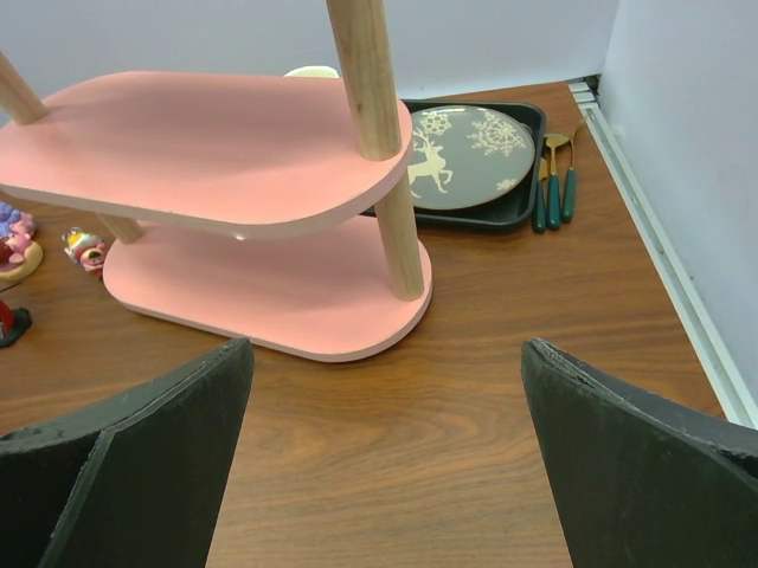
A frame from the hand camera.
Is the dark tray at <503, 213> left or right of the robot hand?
right
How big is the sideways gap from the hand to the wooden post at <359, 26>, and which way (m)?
left: 0.014m
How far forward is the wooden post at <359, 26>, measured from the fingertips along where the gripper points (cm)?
18.5cm
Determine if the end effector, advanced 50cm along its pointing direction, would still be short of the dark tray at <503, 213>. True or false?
false
